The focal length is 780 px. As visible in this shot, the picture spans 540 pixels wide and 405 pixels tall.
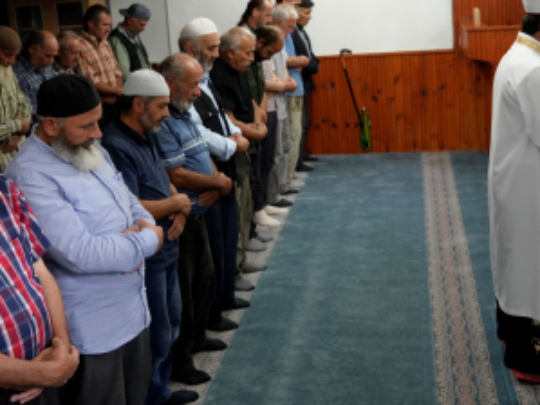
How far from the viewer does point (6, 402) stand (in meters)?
2.26

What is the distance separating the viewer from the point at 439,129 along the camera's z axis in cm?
849

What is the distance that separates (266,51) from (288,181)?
1.96 m

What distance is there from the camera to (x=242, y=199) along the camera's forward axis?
16.4 feet

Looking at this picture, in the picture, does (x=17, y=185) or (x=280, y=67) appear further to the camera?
(x=280, y=67)

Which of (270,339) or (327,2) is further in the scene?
(327,2)

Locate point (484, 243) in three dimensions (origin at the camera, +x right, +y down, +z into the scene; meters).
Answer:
(1.49, 0.28, 5.42)

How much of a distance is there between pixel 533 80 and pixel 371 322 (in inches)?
65.1

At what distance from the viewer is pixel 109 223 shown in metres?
2.71

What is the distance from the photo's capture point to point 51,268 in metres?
2.64

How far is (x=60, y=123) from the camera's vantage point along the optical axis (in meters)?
2.59

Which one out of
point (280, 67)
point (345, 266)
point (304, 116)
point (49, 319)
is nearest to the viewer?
point (49, 319)

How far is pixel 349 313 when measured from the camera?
4.50m

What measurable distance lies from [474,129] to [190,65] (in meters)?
5.34

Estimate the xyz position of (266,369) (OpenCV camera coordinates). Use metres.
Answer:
(-0.02, 0.83, 3.95)

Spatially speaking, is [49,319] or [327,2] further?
[327,2]

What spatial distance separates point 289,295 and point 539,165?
1.86 m

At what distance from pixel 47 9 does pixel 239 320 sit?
5111 millimetres

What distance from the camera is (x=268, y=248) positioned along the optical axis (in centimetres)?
568

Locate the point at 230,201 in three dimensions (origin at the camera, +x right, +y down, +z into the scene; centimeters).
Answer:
(-23, -1, 449)

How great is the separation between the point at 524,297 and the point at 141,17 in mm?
4262

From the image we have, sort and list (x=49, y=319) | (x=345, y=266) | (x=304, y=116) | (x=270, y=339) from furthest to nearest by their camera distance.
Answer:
(x=304, y=116) → (x=345, y=266) → (x=270, y=339) → (x=49, y=319)

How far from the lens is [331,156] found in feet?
28.5
